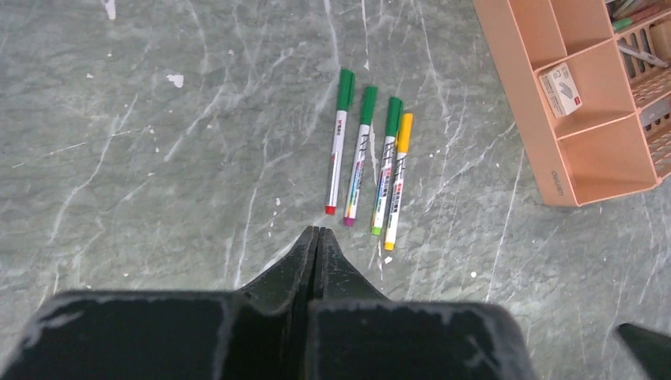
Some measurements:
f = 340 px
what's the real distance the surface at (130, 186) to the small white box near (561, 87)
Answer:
449mm.
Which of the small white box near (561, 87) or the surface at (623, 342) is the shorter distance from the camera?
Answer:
The surface at (623, 342).
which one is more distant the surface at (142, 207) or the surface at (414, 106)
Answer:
The surface at (414, 106).
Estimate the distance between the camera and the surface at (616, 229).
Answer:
473mm.
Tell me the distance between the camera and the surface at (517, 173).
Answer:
413mm.
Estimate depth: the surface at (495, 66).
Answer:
404mm.
